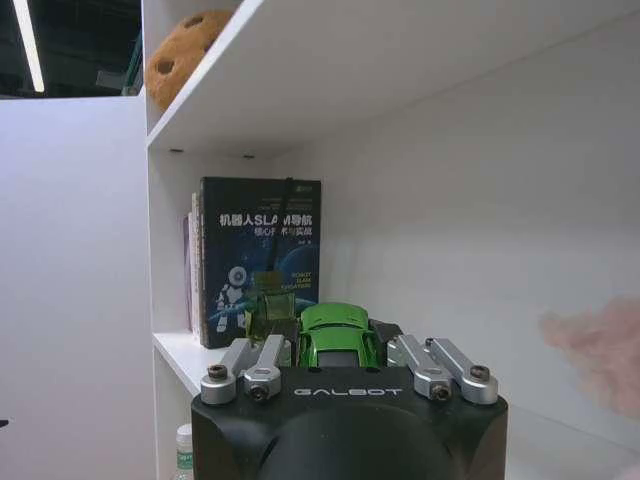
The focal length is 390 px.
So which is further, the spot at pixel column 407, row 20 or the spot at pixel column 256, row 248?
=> The spot at pixel column 256, row 248 is deeper.
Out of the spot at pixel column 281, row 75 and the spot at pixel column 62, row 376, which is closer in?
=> The spot at pixel column 281, row 75 is closer to the camera.
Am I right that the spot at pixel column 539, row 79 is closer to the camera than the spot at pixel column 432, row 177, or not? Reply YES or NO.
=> YES
